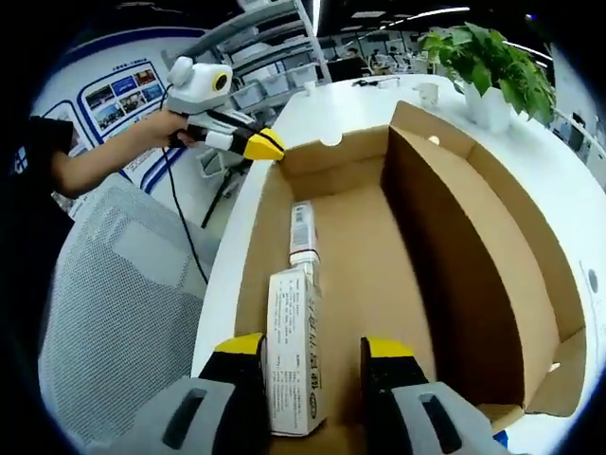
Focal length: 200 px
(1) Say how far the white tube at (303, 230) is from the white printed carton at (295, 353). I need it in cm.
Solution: around 13.5 cm
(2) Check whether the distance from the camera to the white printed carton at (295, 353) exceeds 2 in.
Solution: yep
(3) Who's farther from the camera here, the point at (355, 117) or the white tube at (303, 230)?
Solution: the point at (355, 117)
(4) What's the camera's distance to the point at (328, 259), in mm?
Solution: around 220 mm
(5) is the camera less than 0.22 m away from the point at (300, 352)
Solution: yep
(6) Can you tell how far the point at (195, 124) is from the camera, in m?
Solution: around 0.177 m
